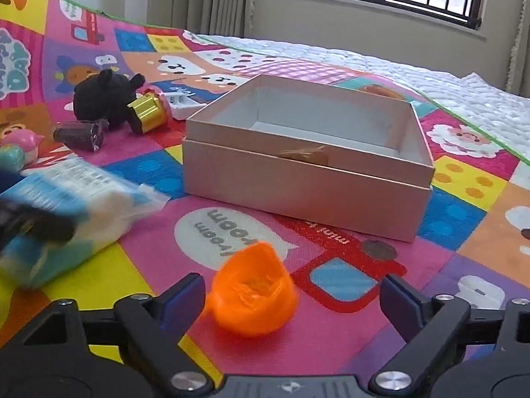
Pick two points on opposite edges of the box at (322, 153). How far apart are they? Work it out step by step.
Real size ≈ 19.3 cm
Edge pixels: (186, 124), (433, 177)
Size in pixels = √((433 - 186)² + (177 - 124)²) = 253 px
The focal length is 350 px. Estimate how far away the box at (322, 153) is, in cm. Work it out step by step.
Distance from the camera = focal length × real size / size in pixels = 350 × 19.3 / 253 = 26.7 cm
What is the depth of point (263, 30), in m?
2.109
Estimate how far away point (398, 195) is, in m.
0.247
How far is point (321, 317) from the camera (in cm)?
19.0
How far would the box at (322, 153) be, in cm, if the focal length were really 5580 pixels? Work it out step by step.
Distance from the camera = focal length × real size / size in pixels = 5580 × 19.3 / 253 = 425.7 cm
